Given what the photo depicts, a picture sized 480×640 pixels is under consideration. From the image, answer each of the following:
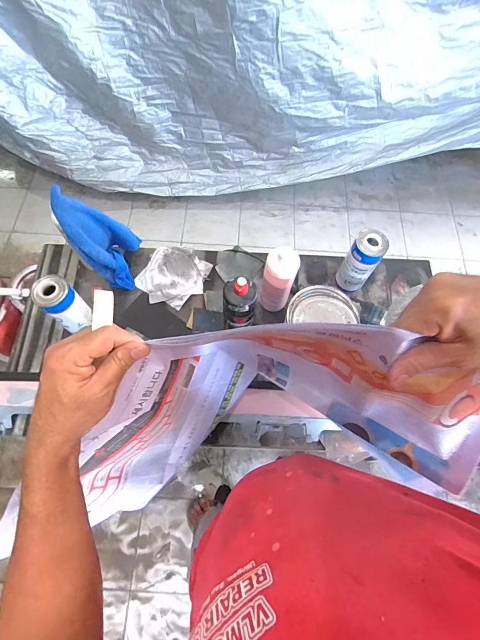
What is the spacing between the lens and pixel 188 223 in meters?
2.003

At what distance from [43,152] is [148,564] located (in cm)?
191.7

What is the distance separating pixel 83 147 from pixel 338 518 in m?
2.046

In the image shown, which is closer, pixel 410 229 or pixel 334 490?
pixel 334 490

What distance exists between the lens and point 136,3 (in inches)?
54.30

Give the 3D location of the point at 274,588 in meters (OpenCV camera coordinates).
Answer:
(0.025, 0.196, 0.249)

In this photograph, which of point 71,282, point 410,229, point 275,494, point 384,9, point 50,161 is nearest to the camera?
point 275,494

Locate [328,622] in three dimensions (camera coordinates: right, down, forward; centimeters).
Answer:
(5.4, 18.4, 20.9)

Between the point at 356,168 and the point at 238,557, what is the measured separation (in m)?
1.972

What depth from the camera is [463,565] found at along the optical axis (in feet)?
0.772

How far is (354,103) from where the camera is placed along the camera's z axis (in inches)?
62.84

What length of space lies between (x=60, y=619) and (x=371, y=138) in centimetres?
211.8

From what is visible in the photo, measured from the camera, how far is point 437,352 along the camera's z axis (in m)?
0.281

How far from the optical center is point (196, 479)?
54.78 inches

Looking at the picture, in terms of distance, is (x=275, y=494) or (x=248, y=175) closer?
(x=275, y=494)

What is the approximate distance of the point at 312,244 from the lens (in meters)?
1.969

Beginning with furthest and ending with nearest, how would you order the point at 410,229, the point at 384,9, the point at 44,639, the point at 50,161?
the point at 410,229, the point at 50,161, the point at 384,9, the point at 44,639

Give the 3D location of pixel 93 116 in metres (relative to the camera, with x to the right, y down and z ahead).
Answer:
(-0.756, -1.050, 1.765)

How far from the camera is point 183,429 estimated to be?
600 mm

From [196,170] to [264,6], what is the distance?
804 millimetres

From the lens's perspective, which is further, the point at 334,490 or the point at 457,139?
the point at 457,139

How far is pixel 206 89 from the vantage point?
158.6 centimetres

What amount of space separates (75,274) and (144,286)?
0.230 meters
